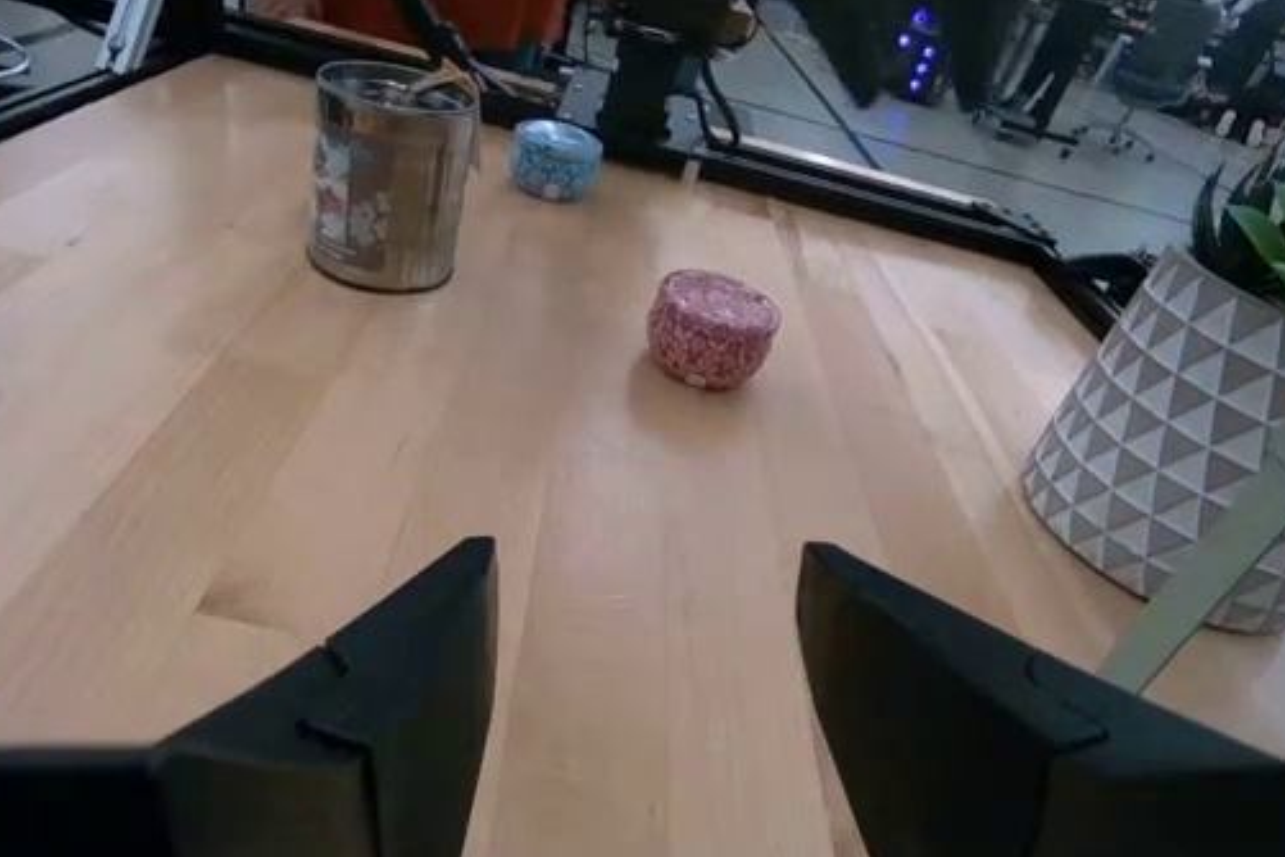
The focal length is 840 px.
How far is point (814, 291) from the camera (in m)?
0.556
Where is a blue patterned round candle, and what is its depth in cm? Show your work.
Position in the image: (557, 155)
Opposite edges: (511, 152), (599, 170)
Span in the image = √((599 - 511)² + (170 - 152)²) = 90 px
Real span ≈ 6.1 cm
Distance = focal length × real span / span in the image = 840 × 6.1 / 90 = 56.9 cm
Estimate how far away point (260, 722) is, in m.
0.061
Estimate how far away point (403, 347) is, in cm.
38.1
